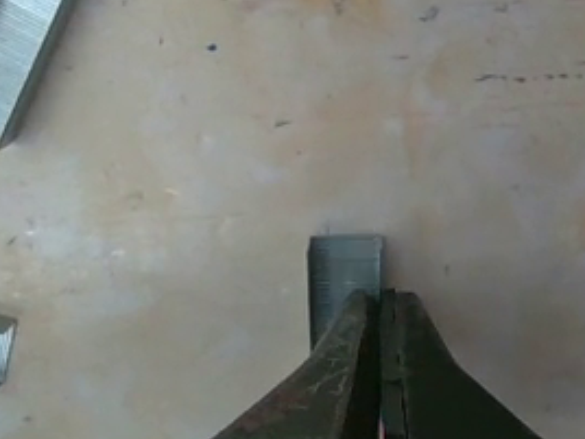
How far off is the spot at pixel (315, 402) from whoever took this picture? ~9.4 centimetres
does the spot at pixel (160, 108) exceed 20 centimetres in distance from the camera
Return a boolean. false
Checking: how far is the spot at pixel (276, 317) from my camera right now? ~15.5 centimetres
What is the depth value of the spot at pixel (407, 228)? ~14.9 centimetres
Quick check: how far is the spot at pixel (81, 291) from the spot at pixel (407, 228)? ~5.8 centimetres
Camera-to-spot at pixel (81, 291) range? ~15.5 centimetres
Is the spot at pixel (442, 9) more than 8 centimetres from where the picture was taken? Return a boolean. true
